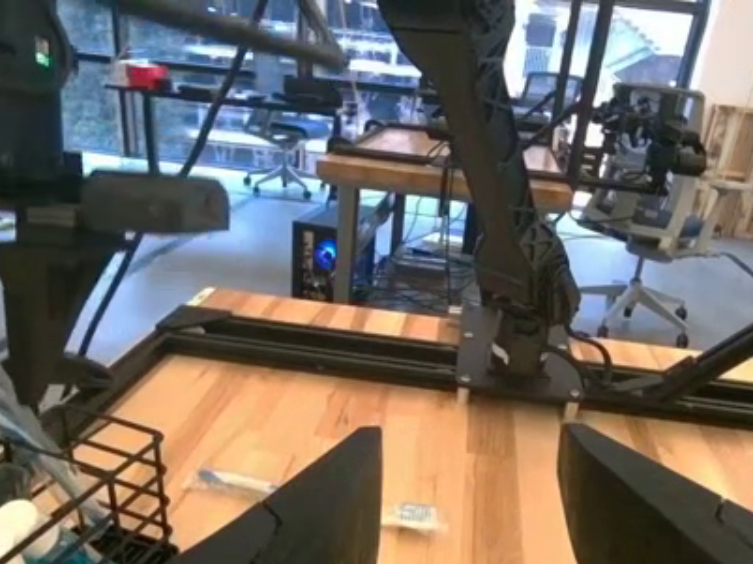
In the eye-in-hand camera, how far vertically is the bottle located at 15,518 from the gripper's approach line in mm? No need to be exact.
110 mm down

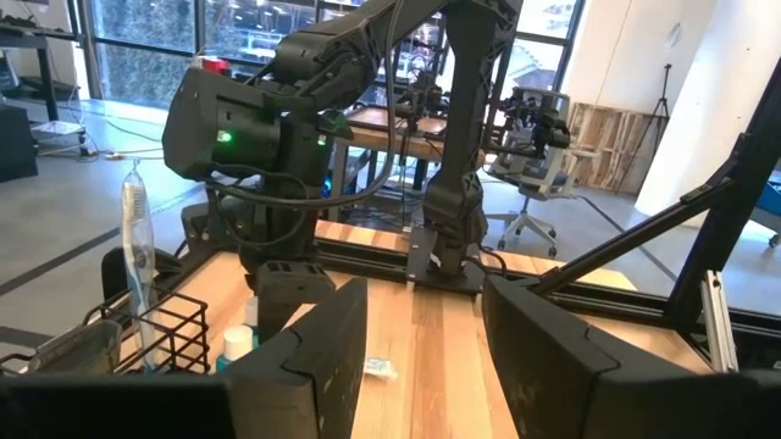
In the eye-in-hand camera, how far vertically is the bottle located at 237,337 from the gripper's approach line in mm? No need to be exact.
140 mm down

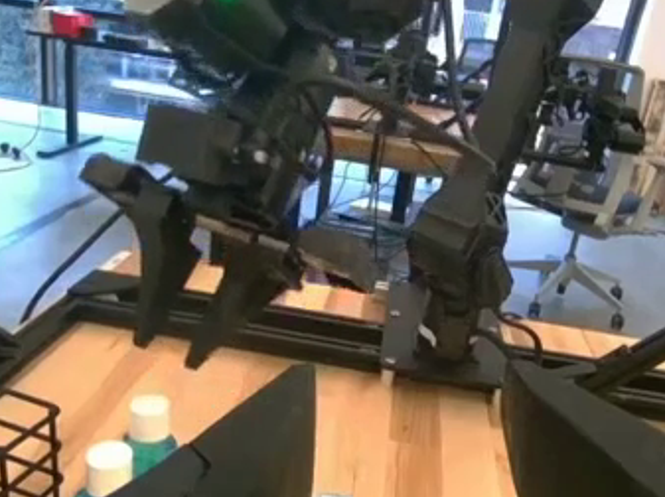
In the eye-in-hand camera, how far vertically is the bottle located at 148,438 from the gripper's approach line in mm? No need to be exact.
158 mm down

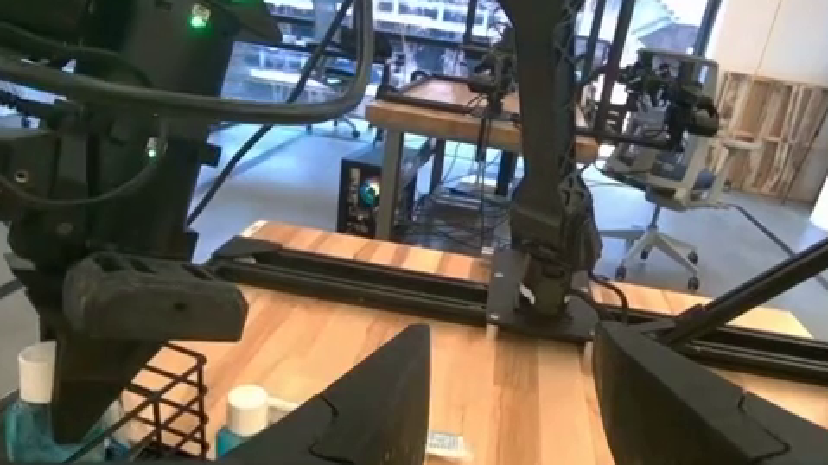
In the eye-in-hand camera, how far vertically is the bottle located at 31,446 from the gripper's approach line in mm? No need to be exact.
115 mm down

